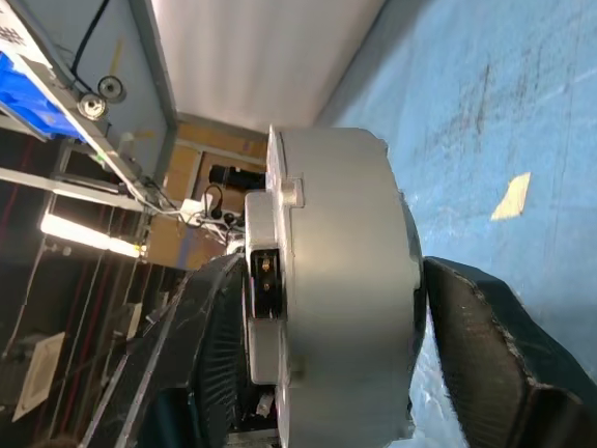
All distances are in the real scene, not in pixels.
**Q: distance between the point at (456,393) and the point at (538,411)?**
About 0.8 inches apart.

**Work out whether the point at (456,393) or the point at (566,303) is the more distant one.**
The farther one is the point at (566,303).

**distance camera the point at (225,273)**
Estimated at 3.3 inches.

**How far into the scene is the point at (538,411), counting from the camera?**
2.5 inches from the camera.

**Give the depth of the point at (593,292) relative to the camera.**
6.8 inches.

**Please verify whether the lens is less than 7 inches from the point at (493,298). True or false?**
True

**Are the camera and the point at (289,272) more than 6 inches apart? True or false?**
False

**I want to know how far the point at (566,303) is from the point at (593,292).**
approx 0.5 inches

